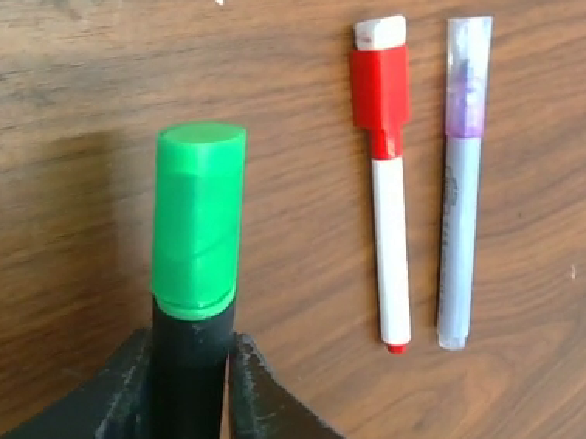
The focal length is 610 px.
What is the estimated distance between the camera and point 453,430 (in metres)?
0.264

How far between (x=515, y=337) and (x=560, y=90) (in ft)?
0.351

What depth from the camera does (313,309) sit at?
19.7 cm

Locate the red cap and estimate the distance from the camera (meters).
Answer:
[382, 90], 0.182 meters

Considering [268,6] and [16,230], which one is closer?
[16,230]

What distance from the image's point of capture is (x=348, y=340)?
0.211m

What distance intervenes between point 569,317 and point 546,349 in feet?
0.070

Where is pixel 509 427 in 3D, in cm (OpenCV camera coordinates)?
(10.2, 9.9, 29.4)

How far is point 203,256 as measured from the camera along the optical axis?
0.110 meters

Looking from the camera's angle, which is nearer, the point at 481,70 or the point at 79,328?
the point at 79,328

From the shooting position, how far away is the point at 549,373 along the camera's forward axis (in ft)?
1.005

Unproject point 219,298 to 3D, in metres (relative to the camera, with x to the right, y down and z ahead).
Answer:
(-0.014, 0.015, 0.115)

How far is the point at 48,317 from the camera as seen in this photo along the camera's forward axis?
141 mm

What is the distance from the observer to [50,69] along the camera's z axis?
13.1 cm

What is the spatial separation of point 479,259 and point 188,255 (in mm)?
169

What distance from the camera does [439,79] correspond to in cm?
21.2

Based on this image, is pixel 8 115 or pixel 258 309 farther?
pixel 258 309
